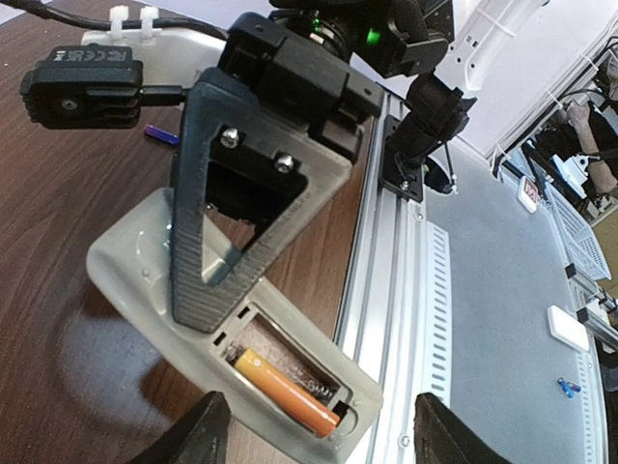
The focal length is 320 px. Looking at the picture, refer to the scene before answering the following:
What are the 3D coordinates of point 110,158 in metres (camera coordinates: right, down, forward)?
(-0.205, -0.083, 0.271)

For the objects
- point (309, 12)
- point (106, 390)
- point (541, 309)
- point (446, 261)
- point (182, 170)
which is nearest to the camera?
point (182, 170)

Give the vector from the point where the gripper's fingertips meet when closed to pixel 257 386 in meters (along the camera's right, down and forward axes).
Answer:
(-0.022, -0.003, 0.011)

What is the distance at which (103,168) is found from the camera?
0.858 feet

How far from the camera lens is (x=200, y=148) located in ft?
0.322

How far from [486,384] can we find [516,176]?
0.615m

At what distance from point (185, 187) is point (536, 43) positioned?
690mm

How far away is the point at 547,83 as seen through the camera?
496 mm

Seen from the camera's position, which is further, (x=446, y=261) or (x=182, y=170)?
(x=446, y=261)

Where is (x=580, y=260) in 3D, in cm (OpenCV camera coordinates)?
(70.2, 5.0, 67.1)

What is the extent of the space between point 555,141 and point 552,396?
47.25 inches

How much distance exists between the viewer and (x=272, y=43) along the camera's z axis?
0.312 feet

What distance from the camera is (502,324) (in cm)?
37.5

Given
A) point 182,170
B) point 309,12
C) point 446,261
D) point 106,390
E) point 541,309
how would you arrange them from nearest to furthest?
1. point 182,170
2. point 309,12
3. point 106,390
4. point 446,261
5. point 541,309

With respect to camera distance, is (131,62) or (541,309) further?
(541,309)

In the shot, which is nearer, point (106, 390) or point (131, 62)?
point (131, 62)

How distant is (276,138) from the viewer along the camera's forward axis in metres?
0.107

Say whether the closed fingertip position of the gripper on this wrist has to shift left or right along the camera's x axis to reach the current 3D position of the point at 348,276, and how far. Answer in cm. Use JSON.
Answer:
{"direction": "right", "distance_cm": 2.9}

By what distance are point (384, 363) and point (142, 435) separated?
0.686 ft

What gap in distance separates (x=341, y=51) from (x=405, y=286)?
25.3 centimetres

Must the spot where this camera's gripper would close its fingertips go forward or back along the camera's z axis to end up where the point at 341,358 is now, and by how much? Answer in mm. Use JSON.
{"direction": "forward", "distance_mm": 32}

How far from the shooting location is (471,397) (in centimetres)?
29.2

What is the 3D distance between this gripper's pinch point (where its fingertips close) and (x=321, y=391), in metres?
0.027

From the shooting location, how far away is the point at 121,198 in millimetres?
255

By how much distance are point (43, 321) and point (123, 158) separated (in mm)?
175

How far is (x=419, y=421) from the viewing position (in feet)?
0.285

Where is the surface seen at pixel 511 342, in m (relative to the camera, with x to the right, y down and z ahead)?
(0.257, 0.134, 0.365)
